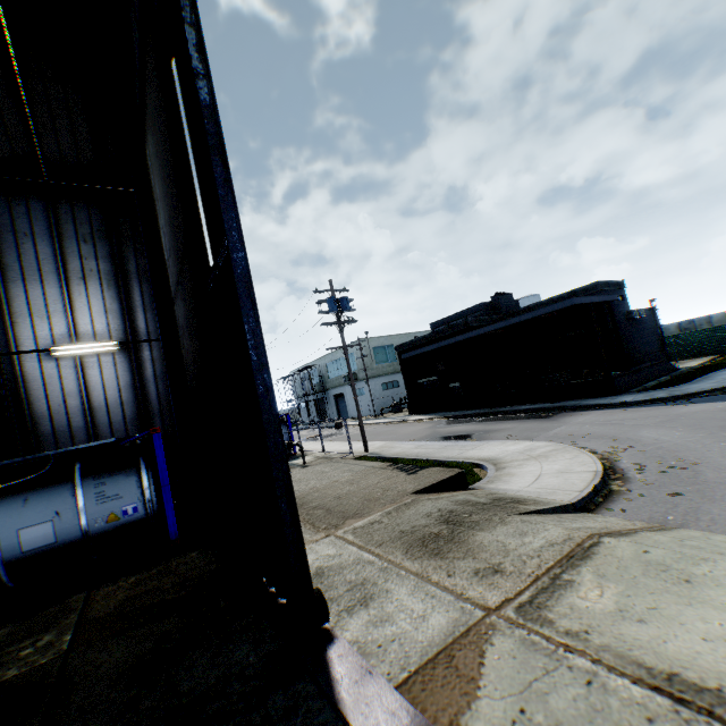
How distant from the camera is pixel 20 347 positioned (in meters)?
10.7

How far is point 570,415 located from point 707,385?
6.43 m

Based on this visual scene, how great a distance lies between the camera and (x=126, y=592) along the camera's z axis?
6.95m

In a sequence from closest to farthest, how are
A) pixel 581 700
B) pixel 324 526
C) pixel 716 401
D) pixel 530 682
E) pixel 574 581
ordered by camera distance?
pixel 581 700
pixel 530 682
pixel 574 581
pixel 324 526
pixel 716 401

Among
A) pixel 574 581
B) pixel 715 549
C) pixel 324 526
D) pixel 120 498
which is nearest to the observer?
pixel 574 581

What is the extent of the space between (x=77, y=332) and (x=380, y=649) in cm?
1248

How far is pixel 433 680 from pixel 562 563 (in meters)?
2.43

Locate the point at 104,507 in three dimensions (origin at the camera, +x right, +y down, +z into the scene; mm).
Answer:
(-6221, 3486, 8750)

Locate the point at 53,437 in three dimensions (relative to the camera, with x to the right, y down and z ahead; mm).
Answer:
(-9534, 2292, 11195)

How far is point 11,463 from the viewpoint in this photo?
8656 mm

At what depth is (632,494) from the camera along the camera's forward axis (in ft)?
26.3

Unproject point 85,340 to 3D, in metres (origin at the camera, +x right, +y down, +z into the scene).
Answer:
(-8.80, -0.70, 11.52)

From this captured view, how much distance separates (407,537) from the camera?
665 centimetres

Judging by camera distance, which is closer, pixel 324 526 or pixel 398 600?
pixel 398 600

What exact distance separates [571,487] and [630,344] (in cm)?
2160

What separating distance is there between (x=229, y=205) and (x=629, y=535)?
23.9 feet

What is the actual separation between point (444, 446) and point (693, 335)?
29405 millimetres

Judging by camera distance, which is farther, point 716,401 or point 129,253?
point 716,401

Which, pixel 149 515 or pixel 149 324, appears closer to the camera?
pixel 149 515

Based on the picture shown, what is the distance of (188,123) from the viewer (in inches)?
230

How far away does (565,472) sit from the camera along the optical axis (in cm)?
974

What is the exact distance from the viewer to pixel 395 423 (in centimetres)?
3381

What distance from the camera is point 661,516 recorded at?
6777 millimetres
